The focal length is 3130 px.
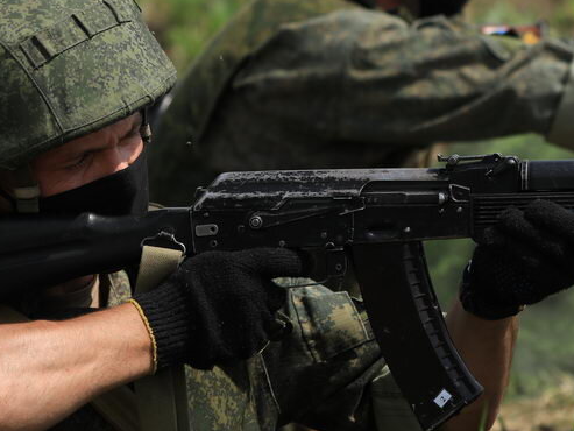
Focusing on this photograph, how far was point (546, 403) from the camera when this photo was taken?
11344 mm

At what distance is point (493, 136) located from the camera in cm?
958

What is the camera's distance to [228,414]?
6234mm

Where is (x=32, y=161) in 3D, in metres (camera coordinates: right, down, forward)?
(-0.50, -0.11, 6.12)

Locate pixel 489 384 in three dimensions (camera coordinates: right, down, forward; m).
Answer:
(0.41, 0.35, 6.38)

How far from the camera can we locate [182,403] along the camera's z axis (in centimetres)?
582

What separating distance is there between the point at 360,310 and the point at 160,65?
0.76 meters

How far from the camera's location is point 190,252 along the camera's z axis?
20.0 feet

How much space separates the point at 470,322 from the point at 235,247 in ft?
1.68

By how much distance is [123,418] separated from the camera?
592 cm

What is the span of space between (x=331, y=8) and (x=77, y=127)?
151 inches

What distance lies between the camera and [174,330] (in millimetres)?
5614

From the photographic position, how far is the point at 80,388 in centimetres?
547

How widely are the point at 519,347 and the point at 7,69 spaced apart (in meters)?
6.62

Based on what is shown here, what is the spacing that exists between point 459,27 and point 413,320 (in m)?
3.51

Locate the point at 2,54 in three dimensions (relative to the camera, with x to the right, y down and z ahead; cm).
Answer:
(-53, -30, 591)

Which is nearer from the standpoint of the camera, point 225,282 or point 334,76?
point 225,282

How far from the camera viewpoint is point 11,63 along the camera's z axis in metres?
5.90

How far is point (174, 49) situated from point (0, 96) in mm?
11384
